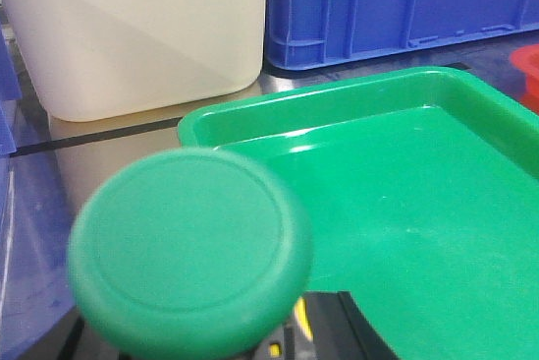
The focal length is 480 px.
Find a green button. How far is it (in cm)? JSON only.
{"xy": [191, 248], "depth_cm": 7.1}
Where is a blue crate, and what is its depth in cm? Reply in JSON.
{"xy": [318, 29], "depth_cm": 48.2}
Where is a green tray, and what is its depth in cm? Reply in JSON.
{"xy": [412, 166], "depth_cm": 36.7}
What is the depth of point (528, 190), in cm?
33.4
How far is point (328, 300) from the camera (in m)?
0.106
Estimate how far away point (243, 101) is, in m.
0.407
